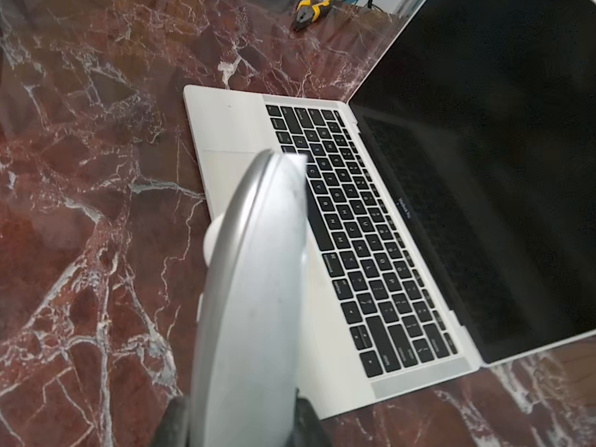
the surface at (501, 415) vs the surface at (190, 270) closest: The surface at (190, 270).
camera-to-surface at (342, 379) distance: 0.282 metres.
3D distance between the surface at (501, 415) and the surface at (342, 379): 0.156 metres.
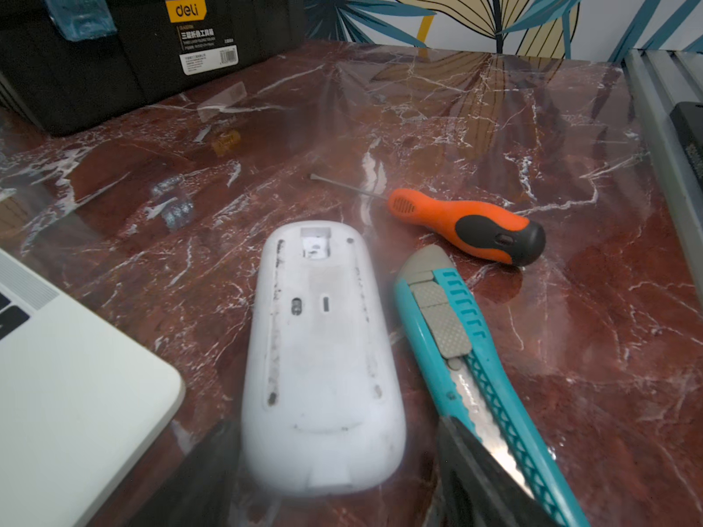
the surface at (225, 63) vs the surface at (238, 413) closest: The surface at (238, 413).
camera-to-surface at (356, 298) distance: 0.118 metres.
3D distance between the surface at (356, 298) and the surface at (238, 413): 0.063 metres.
